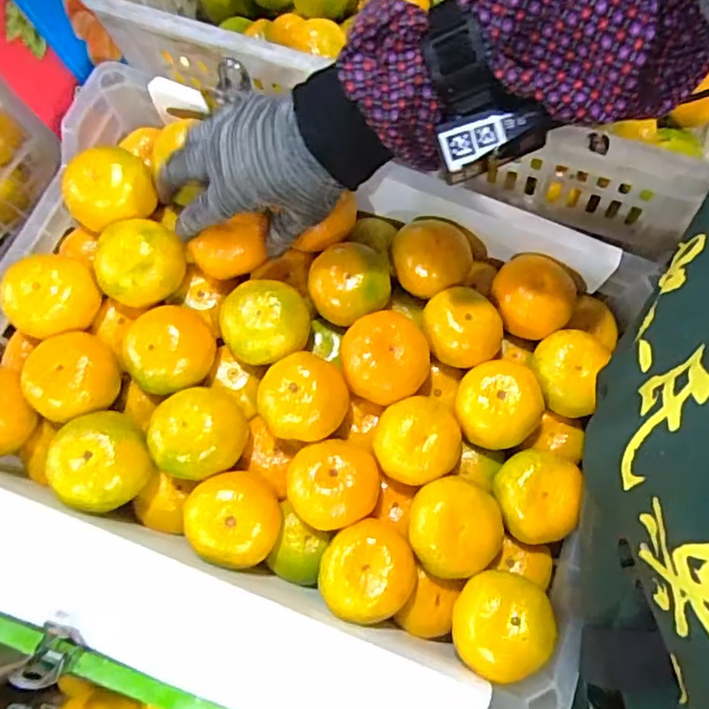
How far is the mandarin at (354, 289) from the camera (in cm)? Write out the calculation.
Edge pixels: (346, 241), (346, 327)
Physical size ≈ 7.0 cm
Size in pixels = 327 - 241 = 86 px
Focal length ≈ 590 px
Distance = focal length × physical size / size in pixels = 590 × 7.0 / 86 = 48.0 cm
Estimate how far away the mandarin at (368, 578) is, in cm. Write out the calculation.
Edge pixels: (368, 518), (368, 625)
Physical size ≈ 7.7 cm
Size in pixels = 625 - 518 = 107 px
Distance = focal length × physical size / size in pixels = 590 × 7.7 / 107 = 42.5 cm
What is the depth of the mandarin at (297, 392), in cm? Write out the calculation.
Edge pixels: (256, 399), (349, 399)
Physical size ≈ 7.1 cm
Size in pixels = 349 - 256 = 93 px
Distance = focal length × physical size / size in pixels = 590 × 7.1 / 93 = 45.0 cm
